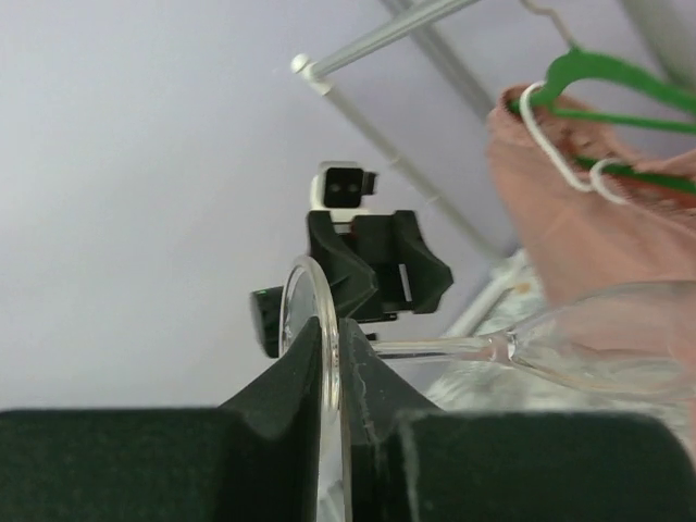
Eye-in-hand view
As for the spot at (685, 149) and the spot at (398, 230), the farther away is the spot at (398, 230).
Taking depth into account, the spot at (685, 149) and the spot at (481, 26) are 43.4 cm apart.
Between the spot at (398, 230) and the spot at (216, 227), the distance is 40.5 cm.
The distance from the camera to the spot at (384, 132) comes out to 80.7 cm.
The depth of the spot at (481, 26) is 69.8 cm.
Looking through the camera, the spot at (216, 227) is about 75.4 cm away.
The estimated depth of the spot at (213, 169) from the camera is 73.1 cm.
